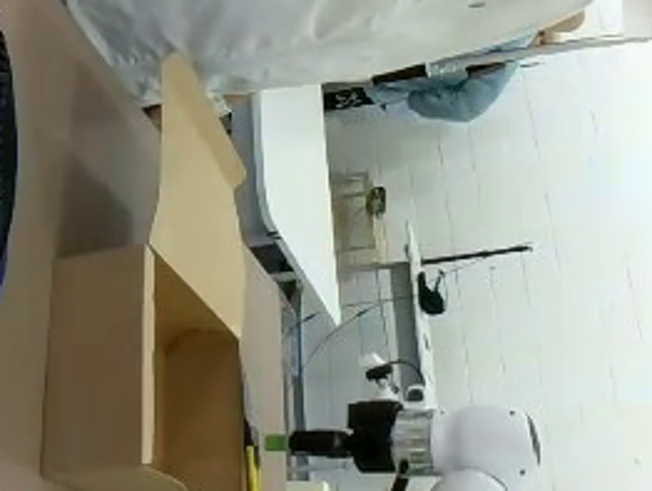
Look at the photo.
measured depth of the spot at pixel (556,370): 4.2 metres
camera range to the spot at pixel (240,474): 0.8 metres
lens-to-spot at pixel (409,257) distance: 3.7 metres
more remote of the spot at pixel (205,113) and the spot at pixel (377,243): The spot at pixel (377,243)
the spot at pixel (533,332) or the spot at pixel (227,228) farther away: The spot at pixel (533,332)
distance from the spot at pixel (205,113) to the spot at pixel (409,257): 2.8 metres
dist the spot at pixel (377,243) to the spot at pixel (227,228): 3.4 metres
